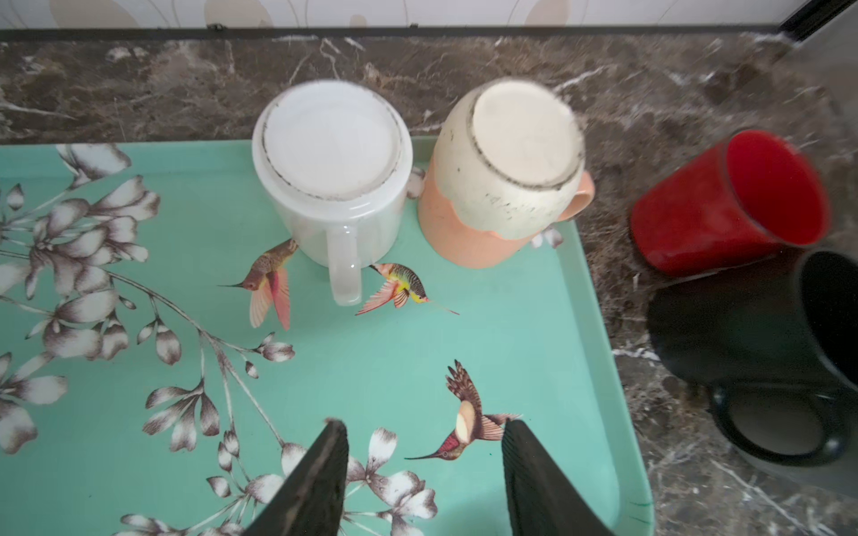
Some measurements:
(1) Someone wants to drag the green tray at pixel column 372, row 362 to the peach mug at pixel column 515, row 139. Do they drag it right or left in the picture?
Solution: Right
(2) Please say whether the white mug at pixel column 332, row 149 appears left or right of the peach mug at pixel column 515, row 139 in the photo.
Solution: Left
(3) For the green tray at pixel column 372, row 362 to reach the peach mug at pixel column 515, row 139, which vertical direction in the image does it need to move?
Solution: Up
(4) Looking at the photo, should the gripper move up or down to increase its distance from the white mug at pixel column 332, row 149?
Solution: Down
